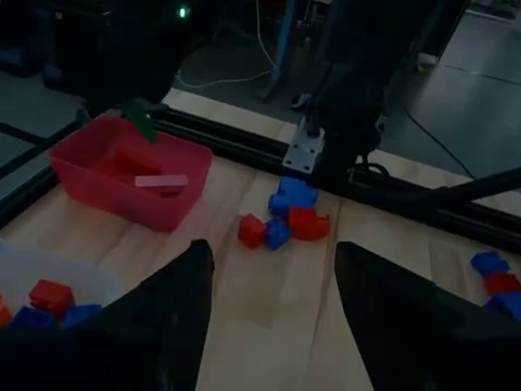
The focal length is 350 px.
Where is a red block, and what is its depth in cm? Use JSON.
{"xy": [252, 227], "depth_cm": 44.4}
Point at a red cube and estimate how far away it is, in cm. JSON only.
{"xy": [52, 299], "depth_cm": 32.8}
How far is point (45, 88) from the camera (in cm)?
233.8
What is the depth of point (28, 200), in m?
0.448
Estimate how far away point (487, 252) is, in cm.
49.1
